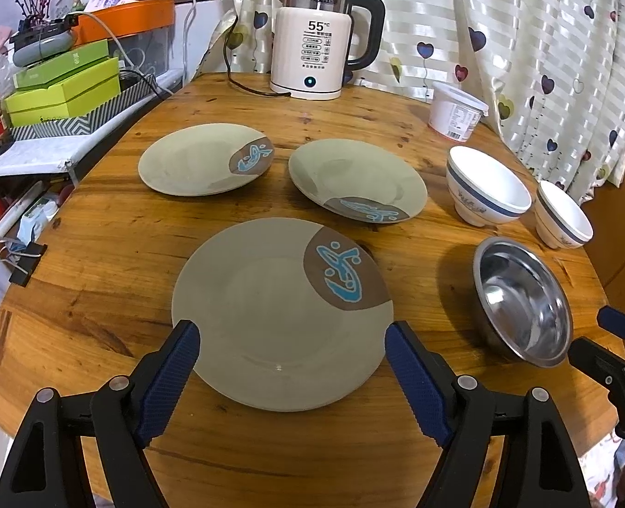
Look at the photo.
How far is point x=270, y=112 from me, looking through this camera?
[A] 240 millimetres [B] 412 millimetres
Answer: B
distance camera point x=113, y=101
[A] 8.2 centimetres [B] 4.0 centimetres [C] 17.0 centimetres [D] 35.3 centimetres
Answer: D
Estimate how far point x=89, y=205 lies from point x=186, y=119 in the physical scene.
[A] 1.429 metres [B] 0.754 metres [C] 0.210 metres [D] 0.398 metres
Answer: C
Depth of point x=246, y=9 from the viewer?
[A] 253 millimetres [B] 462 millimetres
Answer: B
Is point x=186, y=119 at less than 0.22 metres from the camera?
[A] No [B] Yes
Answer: A
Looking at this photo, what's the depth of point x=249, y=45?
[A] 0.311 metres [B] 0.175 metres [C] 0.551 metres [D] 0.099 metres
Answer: C
